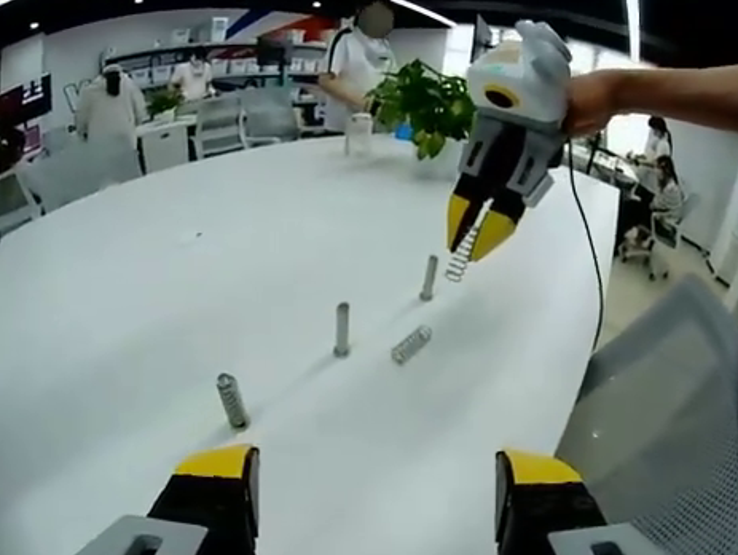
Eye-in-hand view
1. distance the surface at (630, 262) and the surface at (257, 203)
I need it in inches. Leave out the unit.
129.8
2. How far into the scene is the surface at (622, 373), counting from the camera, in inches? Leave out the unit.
11.6
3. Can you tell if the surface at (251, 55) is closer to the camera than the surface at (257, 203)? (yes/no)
No
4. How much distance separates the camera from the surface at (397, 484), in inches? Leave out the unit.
8.4
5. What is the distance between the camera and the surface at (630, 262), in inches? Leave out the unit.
99.4
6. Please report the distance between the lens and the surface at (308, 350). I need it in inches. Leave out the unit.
12.8
